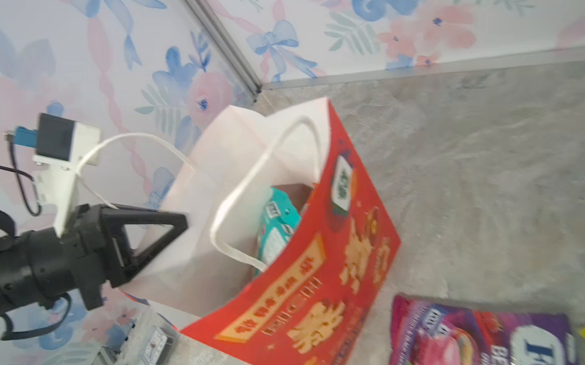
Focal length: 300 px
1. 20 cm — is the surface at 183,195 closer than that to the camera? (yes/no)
no
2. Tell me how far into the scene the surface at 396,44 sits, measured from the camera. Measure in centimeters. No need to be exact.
59
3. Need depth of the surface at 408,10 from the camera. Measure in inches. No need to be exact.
21
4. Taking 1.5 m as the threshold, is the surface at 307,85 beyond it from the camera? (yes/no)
no
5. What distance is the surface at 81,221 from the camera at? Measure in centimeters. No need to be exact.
23
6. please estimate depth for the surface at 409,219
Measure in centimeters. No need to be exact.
44
